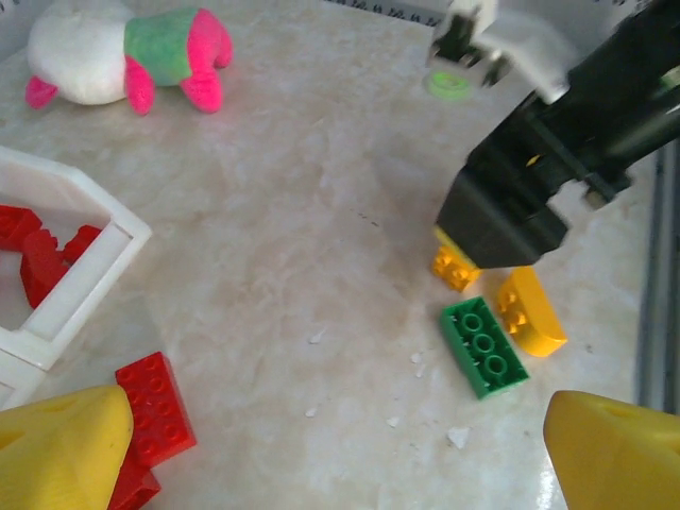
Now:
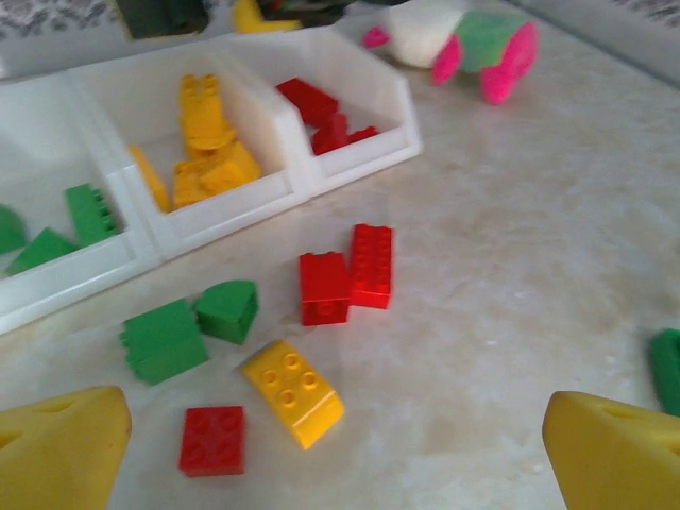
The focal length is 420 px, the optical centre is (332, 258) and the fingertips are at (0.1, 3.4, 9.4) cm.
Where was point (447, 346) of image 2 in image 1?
[272, 446]
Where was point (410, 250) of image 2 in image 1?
[194, 351]
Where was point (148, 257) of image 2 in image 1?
out of view
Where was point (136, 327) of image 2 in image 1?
out of view
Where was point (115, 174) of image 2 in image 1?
out of view
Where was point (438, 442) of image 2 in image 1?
out of view
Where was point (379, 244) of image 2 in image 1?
[151, 385]
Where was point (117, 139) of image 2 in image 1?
out of view
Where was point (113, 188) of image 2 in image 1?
out of view
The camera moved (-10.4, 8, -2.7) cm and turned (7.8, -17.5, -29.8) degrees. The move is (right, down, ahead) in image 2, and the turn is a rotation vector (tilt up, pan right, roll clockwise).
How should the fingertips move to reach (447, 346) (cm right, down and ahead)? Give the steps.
Same point in image 1: (272, 446)
Lens distortion: small
With the camera's turn undone = (272, 446) rotated by (-7.8, 17.5, 29.8) degrees = (292, 485)
Disparity in x = 292 − 447 = -155 px
Pixels from centre = 292 − 332 = -40 px
Depth = (focal length × move right − pixels from centre × move ahead) ÷ disparity = (420 × (-10.4) − (-40) × (-2.7)) ÷ (-155) = (-4368 − 108) ÷ (-155) = -4476 ÷ (-155) = 28.9 cm
Right of the camera = (x − centre x) × depth ÷ focal length = (447 − 332) × 28.9 ÷ 420 = 7.9 cm
Down from the camera = (y − centre y) × depth ÷ focal length = (346 − 258) × 28.9 ÷ 420 = 6.1 cm
Offset = (right, down, depth) − fingertips = (7.9, 6.1, 28.9) − (0.1, 3.4, 9.4) = (7.8, 2.7, 19.5) cm
Between the fingers? no
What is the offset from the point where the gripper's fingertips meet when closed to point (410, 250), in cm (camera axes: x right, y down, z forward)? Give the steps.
Same point in image 1: (194, 351)
Lens distortion: small
With the camera's turn undone = (194, 351) rotated by (-7.8, 17.5, 29.8) degrees = (279, 355)
Disparity in x = 279 − 410 = -131 px
Pixels from centre = 279 − 332 = -53 px
Depth = (focal length × move right − pixels from centre × move ahead) ÷ disparity = (420 × (-10.4) − (-53) × (-2.7)) ÷ (-131) = (-4368 − 143.1) ÷ (-131) = -4511.1 ÷ (-131) = 34.4 cm
Right of the camera = (x − centre x) × depth ÷ focal length = (410 − 332) × 34.4 ÷ 420 = 6.4 cm
Down from the camera = (y − centre y) × depth ÷ focal length = (250 − 258) × 34.4 ÷ 420 = -0.7 cm
Offset = (right, down, depth) − fingertips = (6.4, -0.7, 34.4) − (0.1, 3.4, 9.4) = (6.3, -4.1, 25.0) cm
Between the fingers? no
